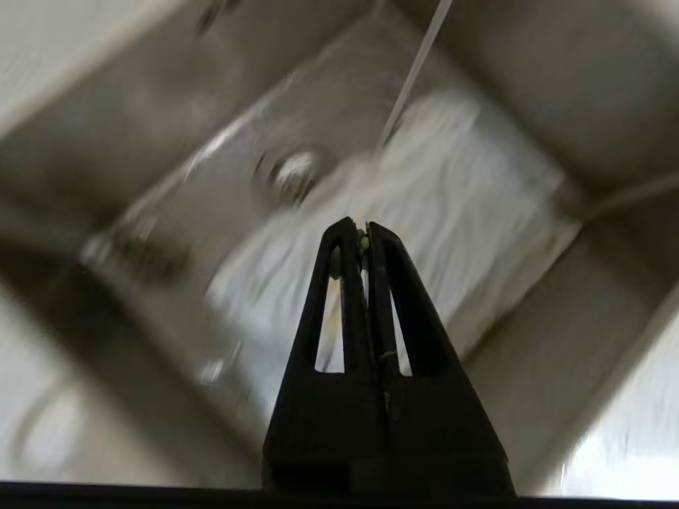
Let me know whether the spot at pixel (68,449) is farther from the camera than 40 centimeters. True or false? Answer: false
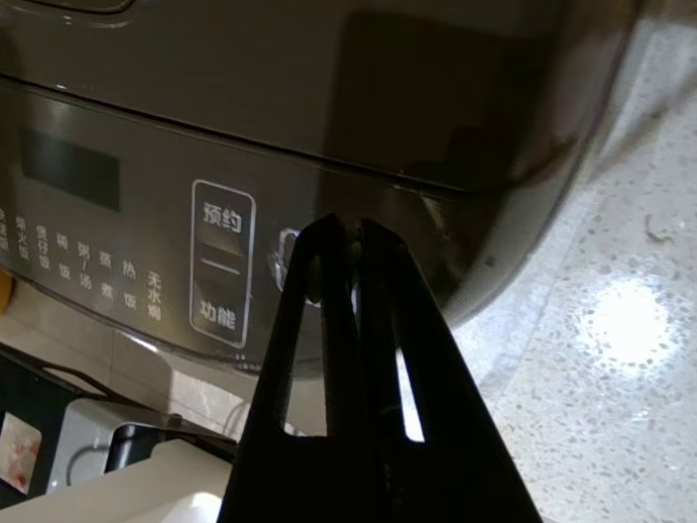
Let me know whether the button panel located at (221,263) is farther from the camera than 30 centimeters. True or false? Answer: false
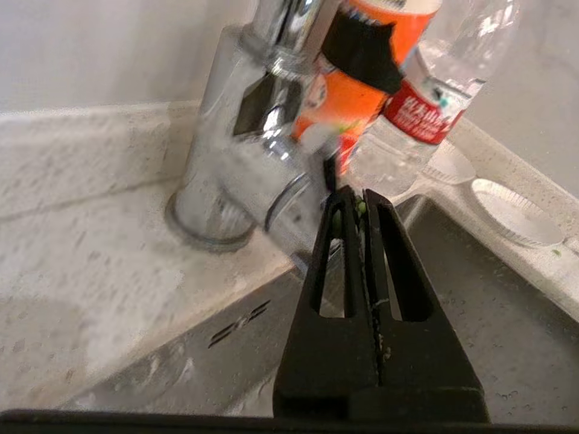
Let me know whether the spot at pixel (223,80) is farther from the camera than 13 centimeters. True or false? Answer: true
